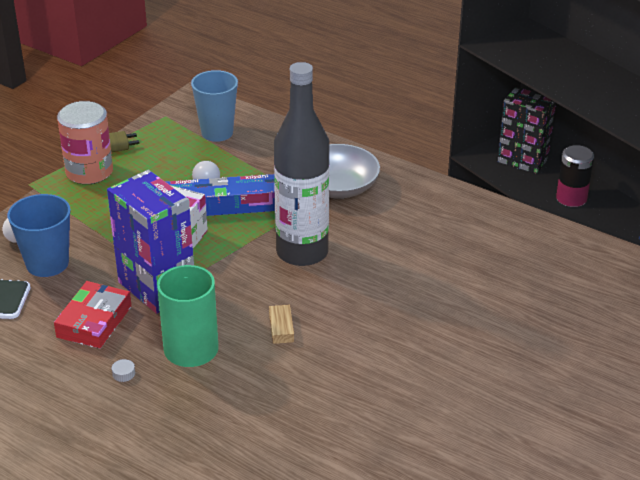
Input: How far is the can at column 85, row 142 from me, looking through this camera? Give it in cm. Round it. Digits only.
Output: 189
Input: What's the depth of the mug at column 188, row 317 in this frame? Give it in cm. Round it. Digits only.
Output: 157
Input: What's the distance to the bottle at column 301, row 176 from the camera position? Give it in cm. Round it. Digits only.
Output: 170
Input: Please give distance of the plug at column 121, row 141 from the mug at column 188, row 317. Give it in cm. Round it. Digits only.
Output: 53
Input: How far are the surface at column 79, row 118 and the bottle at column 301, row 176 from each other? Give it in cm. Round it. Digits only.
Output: 40
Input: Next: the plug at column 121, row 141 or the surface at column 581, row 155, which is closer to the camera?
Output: plug at column 121, row 141
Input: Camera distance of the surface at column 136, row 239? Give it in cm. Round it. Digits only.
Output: 166
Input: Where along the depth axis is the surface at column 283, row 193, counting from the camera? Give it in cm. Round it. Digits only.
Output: 172
